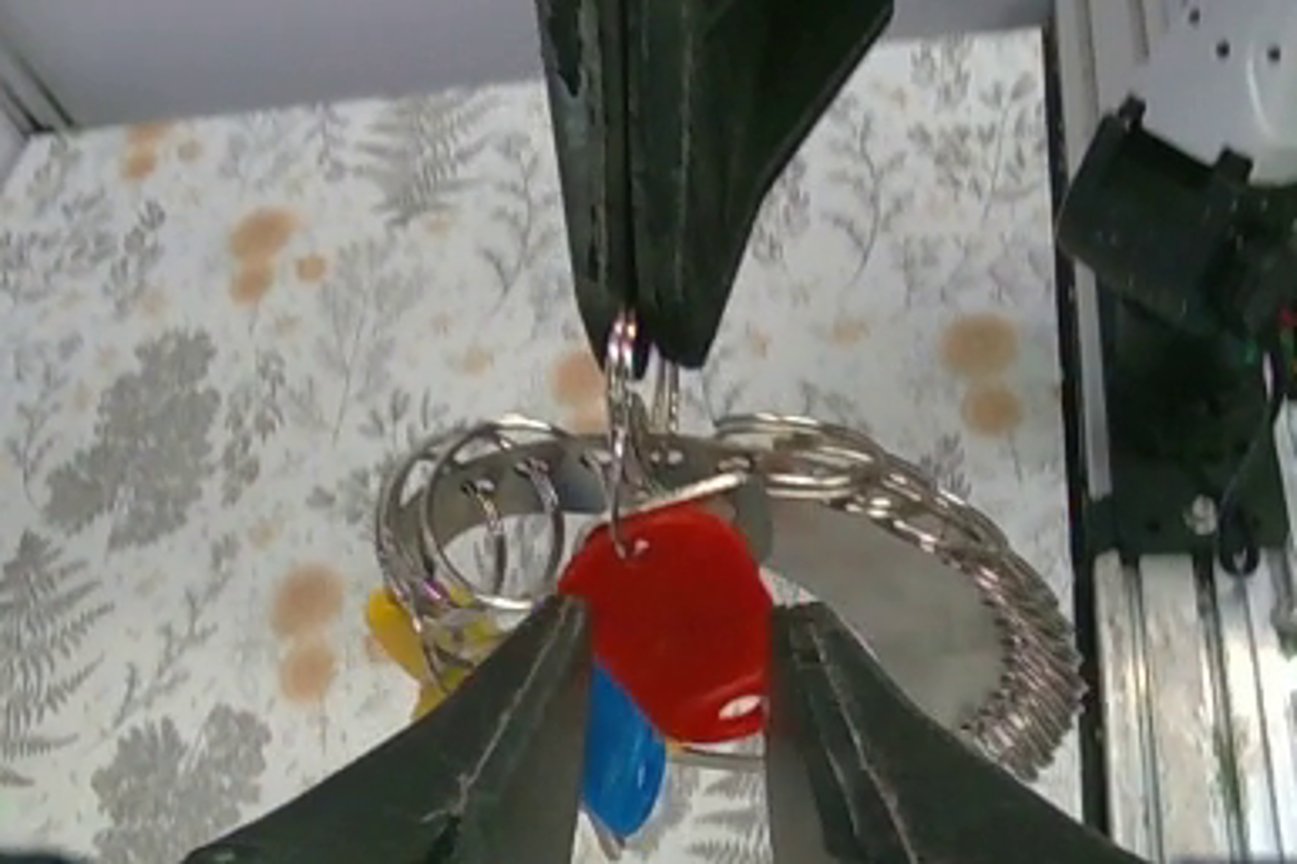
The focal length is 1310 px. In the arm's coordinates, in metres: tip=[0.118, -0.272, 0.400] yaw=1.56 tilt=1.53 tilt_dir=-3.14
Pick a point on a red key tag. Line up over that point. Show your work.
Red key tag: at (687, 616)
Spot straight below the gripper: (680, 657)
Offset right in the image ≈ 0.001 m
Offset up in the image ≈ 0.004 m
Image right, in the arm's axes = (cos(yaw), sin(yaw)) = (cos(1.56), sin(1.56)) = (0.011, 1.000)
Image up, in the arm's axes = (-sin(yaw), cos(yaw)) = (-1.000, 0.011)
Move = offset right * image right + offset up * image up = 0.001 * (0.011, 1.000) + 0.004 * (-1.000, 0.011) = (-0.004, 0.001) m
Goal = tip + move = (0.118, -0.272) + (-0.004, 0.001) = (0.114, -0.271) m
Length of the move = sqrt((-0.004)^2 + 0.001^2) = 0.004 m
Lined up before the move (within 0.02 m)? 0.004 < 0.02, so yes
